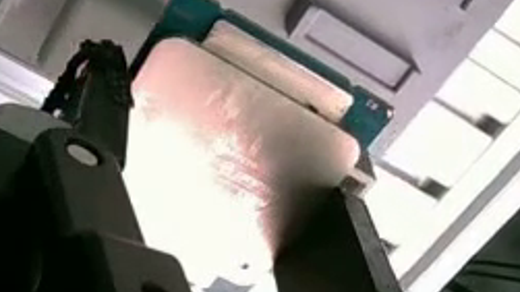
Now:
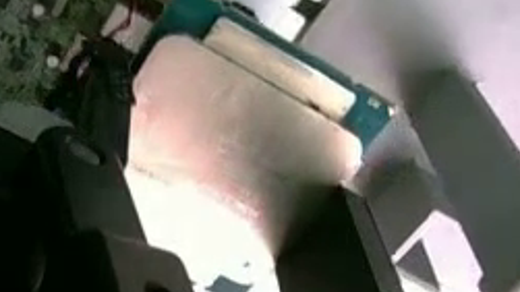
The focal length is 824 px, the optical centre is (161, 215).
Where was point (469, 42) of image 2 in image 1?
out of view
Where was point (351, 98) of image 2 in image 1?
moved
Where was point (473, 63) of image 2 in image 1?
out of view
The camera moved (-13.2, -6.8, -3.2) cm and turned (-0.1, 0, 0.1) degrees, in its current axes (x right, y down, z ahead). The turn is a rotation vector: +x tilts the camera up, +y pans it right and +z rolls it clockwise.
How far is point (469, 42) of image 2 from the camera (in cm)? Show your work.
Match in image 1: out of view, so can't triangulate
Depth ≈ 34.4 cm
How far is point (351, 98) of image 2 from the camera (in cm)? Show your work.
Match in image 1: it moved, so can't triangulate
Depth ≈ 14.8 cm
